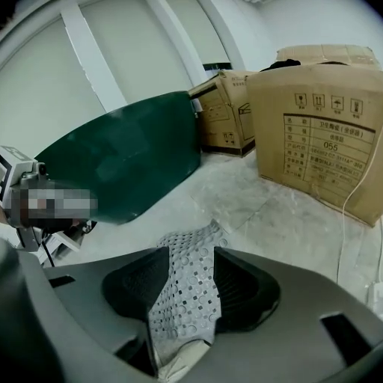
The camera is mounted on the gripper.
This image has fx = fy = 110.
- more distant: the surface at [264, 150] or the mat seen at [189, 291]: surface at [264, 150]
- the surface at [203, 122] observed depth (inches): 31.2
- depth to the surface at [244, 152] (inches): 28.3
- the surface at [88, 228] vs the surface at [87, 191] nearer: surface at [87, 191]
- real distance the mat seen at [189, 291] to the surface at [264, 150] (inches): 21.6
